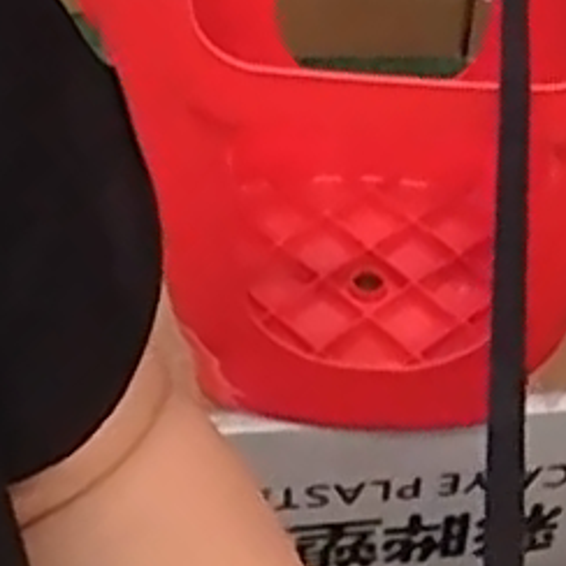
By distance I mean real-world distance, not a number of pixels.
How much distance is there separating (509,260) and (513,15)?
0.580 ft

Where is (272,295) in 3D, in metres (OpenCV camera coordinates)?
(-0.008, 0.010, 1.027)

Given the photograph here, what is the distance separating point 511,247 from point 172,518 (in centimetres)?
24.4

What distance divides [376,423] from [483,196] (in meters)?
0.218

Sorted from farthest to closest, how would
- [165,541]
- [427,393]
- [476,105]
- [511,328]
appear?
[476,105] → [427,393] → [511,328] → [165,541]

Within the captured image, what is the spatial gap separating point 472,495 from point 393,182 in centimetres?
27.5

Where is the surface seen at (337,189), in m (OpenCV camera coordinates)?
(0.048, -0.083, 1.139)

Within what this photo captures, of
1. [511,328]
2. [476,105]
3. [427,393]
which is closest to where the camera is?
[511,328]

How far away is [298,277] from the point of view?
3.441 feet

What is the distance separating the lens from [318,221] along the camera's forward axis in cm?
109.2

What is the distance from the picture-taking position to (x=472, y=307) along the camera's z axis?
1.027m

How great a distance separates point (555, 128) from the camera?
68.6cm

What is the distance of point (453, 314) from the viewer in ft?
3.342

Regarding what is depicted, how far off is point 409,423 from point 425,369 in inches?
1.61

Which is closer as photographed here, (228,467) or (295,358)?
(228,467)

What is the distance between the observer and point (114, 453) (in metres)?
0.389

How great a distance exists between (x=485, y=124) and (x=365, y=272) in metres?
0.157

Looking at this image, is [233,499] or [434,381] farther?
[434,381]

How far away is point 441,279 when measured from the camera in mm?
1057

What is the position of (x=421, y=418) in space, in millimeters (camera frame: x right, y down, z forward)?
(103, 100, 963)

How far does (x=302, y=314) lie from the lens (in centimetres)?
102.1

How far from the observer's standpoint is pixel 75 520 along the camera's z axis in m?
0.384

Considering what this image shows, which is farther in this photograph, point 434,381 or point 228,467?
point 434,381
